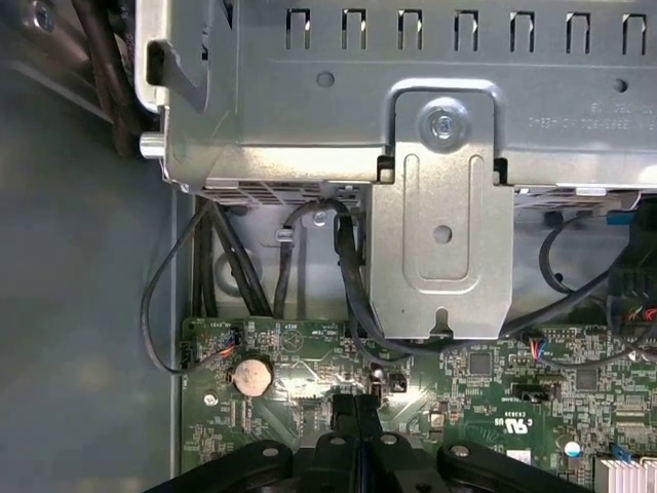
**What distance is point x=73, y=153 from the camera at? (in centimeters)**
13.0 centimeters

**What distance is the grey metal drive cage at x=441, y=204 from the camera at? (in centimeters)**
13.8 centimeters

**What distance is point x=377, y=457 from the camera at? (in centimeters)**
10.3 centimeters

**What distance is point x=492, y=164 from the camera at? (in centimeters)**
13.7 centimeters

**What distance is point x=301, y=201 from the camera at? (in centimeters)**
20.9 centimeters

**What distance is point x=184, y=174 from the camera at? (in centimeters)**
8.7 centimeters

